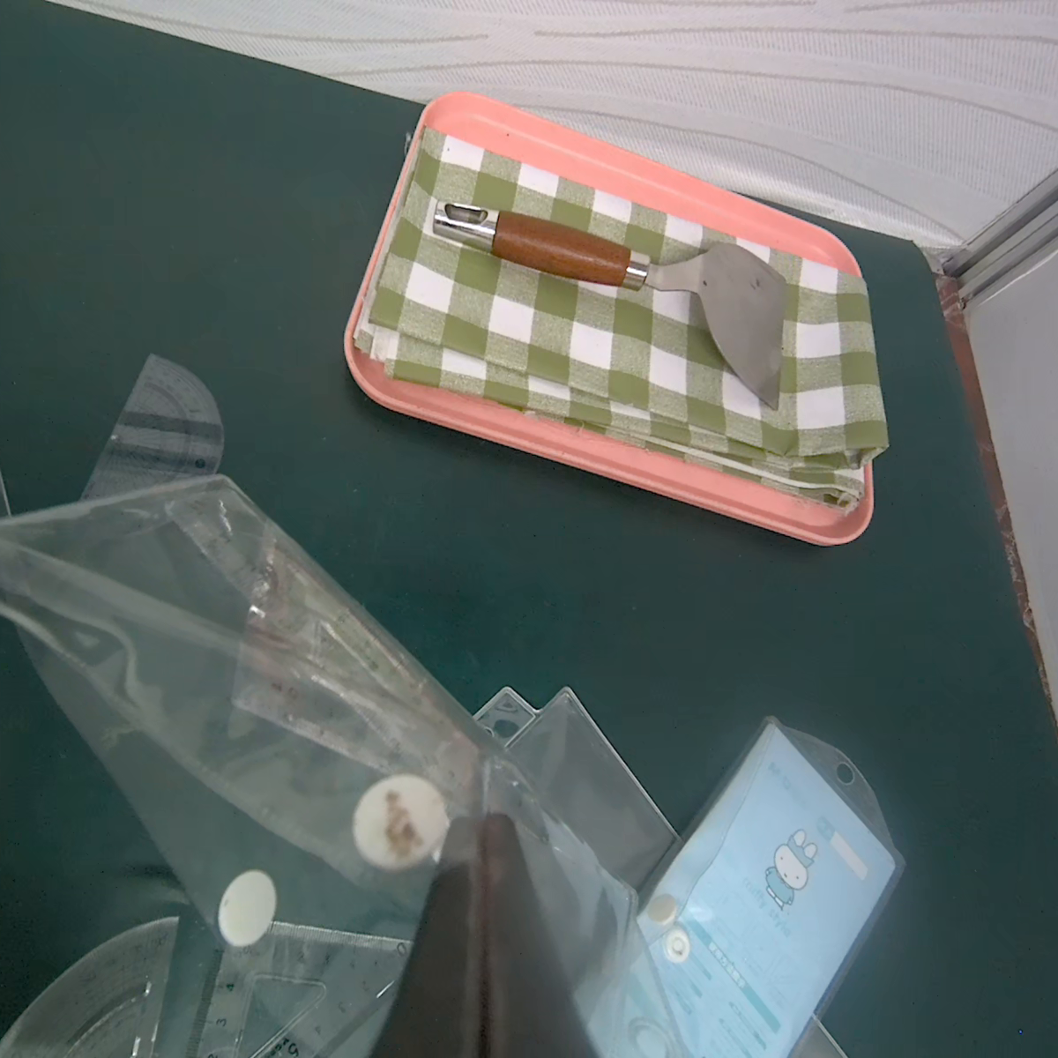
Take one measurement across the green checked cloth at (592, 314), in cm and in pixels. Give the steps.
Real size ~ 29.9 cm
Opposite edges: (388, 245), (884, 414)
Apparent size = sqrt((884 - 388)**2 + (414 - 245)**2) = 524 px
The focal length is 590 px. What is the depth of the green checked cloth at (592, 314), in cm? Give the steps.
Depth = focal length * real size / apparent size = 590 * 29.9 / 524 = 33.7 cm
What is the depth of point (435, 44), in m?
0.39
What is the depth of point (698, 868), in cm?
26.4
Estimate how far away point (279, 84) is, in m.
0.38
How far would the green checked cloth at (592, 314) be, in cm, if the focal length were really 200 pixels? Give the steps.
Depth = focal length * real size / apparent size = 200 * 29.9 / 524 = 11.4 cm
